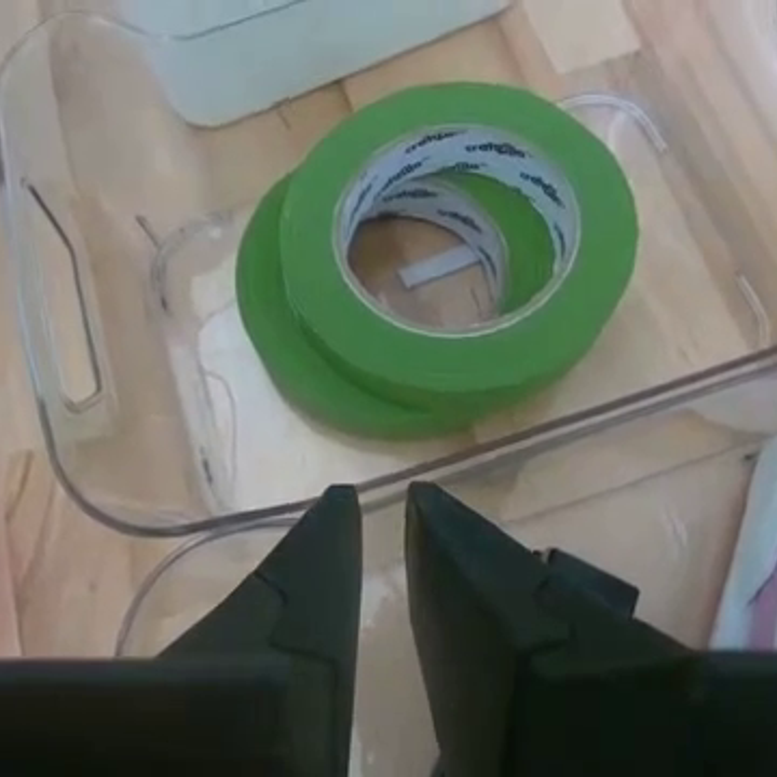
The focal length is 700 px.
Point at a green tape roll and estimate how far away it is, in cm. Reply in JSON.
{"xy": [484, 130], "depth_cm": 24.8}
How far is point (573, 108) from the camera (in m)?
0.311
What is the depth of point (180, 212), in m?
0.317
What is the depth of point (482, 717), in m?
0.072
